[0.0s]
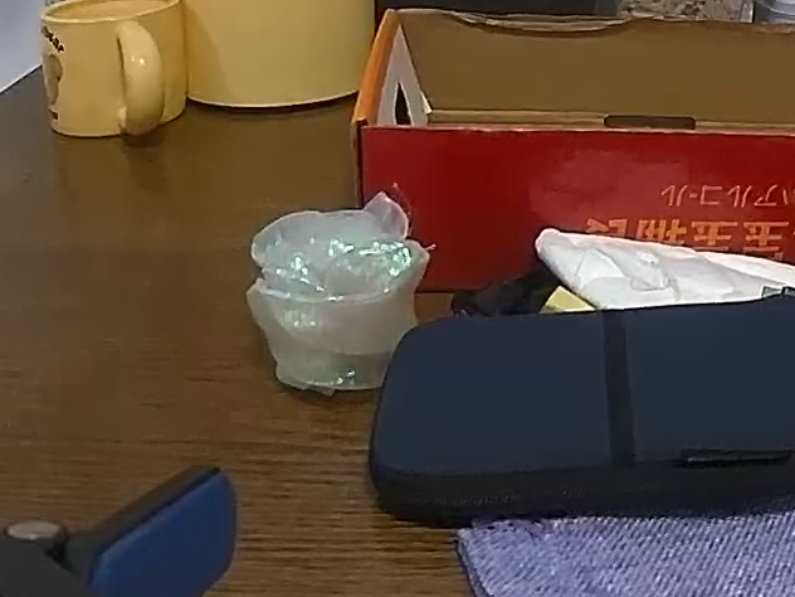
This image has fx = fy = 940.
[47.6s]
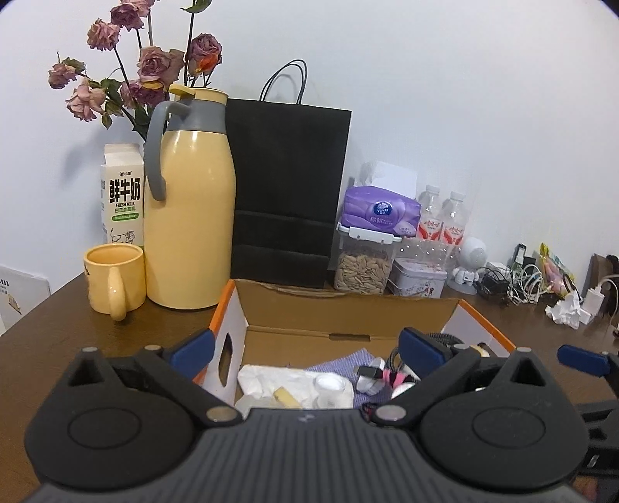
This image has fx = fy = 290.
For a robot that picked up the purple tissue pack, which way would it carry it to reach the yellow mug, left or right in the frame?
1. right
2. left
2. left
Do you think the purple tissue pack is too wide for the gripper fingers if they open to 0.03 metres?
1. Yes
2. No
1. Yes
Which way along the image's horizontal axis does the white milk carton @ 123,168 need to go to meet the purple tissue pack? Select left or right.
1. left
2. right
2. right
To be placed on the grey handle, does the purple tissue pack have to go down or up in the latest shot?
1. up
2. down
1. up
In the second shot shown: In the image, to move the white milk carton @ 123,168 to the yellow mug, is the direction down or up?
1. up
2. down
2. down
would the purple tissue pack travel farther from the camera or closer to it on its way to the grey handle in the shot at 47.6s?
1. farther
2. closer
2. closer
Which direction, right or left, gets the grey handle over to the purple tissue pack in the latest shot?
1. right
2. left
1. right
